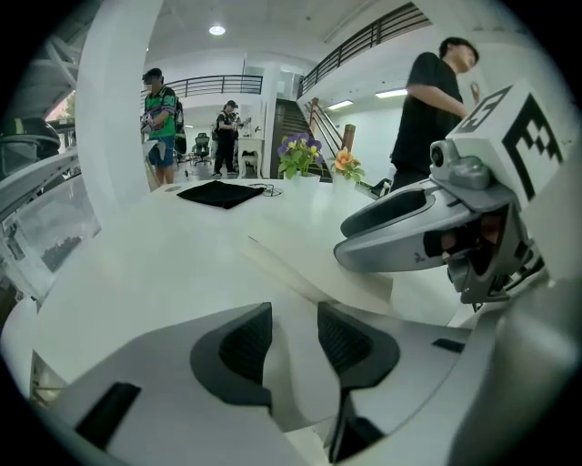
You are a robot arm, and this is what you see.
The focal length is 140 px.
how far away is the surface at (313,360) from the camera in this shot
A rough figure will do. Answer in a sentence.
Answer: The surface at (313,360) is at a depth of 8cm.
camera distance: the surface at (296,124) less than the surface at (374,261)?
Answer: No
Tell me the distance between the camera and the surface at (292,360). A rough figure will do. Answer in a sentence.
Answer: In this image, the depth of the surface at (292,360) is roughly 8cm.
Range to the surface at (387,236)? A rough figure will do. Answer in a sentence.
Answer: The distance between the lens and the surface at (387,236) is 8cm.
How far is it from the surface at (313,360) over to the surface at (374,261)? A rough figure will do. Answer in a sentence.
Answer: Measured point to point, the surface at (313,360) and the surface at (374,261) are 8cm apart.
